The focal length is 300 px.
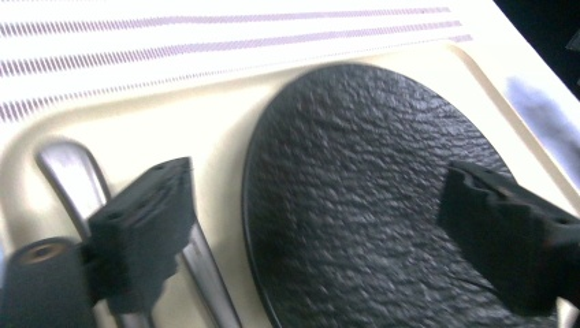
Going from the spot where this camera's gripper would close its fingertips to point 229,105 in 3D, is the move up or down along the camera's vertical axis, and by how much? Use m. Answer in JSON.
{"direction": "up", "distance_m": 0.041}

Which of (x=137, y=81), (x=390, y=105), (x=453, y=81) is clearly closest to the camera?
(x=137, y=81)

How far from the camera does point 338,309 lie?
140 mm

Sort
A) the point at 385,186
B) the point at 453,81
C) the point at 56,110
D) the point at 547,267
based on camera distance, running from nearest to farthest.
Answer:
the point at 547,267 → the point at 56,110 → the point at 385,186 → the point at 453,81

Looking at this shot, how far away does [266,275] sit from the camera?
0.441 ft

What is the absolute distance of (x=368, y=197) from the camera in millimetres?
172

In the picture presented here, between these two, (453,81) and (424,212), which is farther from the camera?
(453,81)

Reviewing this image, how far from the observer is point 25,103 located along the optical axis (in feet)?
0.43

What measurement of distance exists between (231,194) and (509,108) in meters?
0.30

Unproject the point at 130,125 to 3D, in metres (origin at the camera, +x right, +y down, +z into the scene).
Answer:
(-0.076, -0.019, 0.142)

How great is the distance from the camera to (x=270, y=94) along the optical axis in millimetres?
185

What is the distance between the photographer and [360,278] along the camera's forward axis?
0.494 ft

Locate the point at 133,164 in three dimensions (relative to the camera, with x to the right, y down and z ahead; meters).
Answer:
(-0.071, 0.000, 0.135)

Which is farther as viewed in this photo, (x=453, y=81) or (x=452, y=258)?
(x=453, y=81)

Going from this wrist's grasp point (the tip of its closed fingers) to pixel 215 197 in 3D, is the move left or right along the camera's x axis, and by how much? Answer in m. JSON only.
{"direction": "left", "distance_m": 0.046}

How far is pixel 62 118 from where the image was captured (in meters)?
0.12

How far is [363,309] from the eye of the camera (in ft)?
0.47

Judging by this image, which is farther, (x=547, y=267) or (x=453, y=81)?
(x=453, y=81)

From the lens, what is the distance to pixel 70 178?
0.390 ft

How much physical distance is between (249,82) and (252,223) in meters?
0.09

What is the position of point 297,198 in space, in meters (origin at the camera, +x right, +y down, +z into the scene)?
(0.004, 0.018, 0.154)

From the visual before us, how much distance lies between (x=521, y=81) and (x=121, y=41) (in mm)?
432

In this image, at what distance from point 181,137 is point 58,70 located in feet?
0.22

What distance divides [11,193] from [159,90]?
0.232ft

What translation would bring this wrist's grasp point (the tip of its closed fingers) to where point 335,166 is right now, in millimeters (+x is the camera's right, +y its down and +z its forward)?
(17, -7, 58)

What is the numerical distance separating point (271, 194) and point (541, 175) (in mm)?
281

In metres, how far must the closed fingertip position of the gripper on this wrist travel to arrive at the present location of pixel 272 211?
0.04
